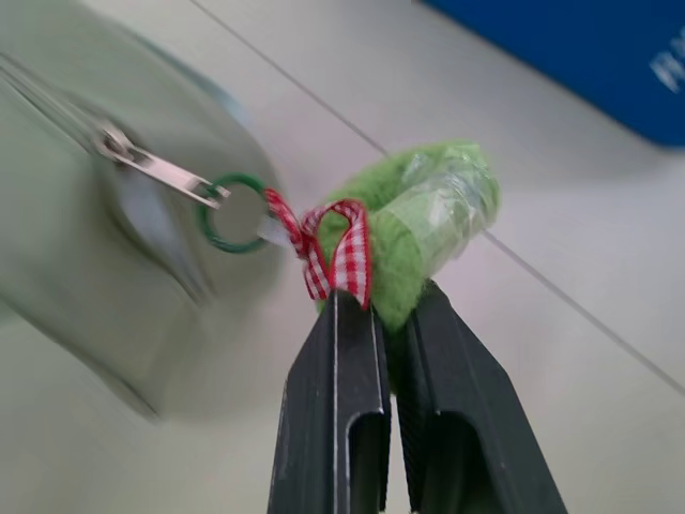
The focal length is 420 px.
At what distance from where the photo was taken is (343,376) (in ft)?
0.20

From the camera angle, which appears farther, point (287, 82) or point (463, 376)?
point (287, 82)

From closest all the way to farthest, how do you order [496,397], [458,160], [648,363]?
[496,397]
[458,160]
[648,363]

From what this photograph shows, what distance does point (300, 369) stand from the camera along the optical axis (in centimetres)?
6.5

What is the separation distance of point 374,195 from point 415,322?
43 millimetres

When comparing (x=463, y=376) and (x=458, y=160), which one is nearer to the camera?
(x=463, y=376)

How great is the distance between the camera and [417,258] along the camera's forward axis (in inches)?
3.02

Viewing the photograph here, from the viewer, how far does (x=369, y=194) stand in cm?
10.6

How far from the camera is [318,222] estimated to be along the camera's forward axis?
0.10m

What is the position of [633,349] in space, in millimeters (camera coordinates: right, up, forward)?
(196, -61, 276)

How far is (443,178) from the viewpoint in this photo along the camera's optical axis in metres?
0.10

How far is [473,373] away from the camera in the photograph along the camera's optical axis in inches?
2.53

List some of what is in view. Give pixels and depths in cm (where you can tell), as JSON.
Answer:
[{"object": "green plush keychain", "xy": [423, 214], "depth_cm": 8.6}, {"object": "small red-and-white checked ribbon", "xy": [337, 245]}, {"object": "green ring", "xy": [230, 214]}]

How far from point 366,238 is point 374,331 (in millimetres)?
19

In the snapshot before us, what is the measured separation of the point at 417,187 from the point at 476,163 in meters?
0.02

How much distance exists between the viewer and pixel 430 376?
0.06 m

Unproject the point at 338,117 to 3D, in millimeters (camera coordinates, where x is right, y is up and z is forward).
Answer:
(1, 112, 338)
